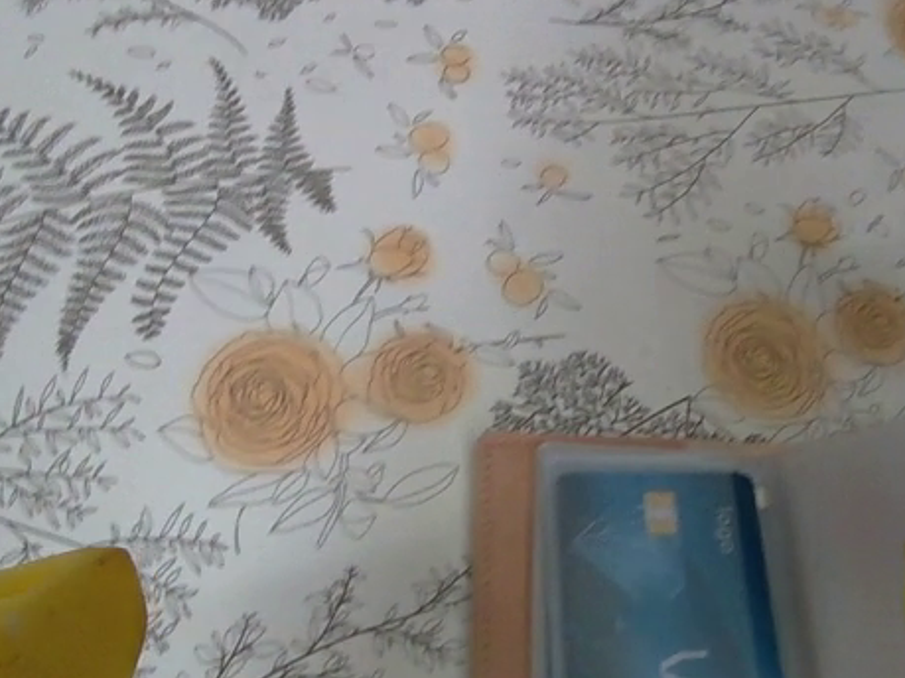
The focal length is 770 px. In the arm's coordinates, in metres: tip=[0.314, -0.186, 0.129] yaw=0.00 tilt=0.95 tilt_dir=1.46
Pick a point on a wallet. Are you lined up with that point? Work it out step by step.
Wallet: pixel (497, 613)
Spot straight below the gripper: (451, 642)
Offset right in the image ≈ 0.011 m
Offset up in the image ≈ 0.007 m
Image right, in the arm's axes = (cos(yaw), sin(yaw)) = (cos(0.00), sin(0.00)) = (1.000, 0.000)
Image up, in the arm's axes = (-sin(yaw), cos(yaw)) = (0.000, 1.000)
Move = offset right × image right + offset up × image up = 0.011 × (1.000, 0.000) + 0.007 × (0.000, 1.000) = (0.011, 0.007) m
New position = tip + move = (0.314, -0.186) + (0.011, 0.007) = (0.325, -0.179) m
Distance to move = √(0.011² + 0.007²) = 0.013 m
Lined up (within 0.02 m)? 0.013 < 0.02, so yes
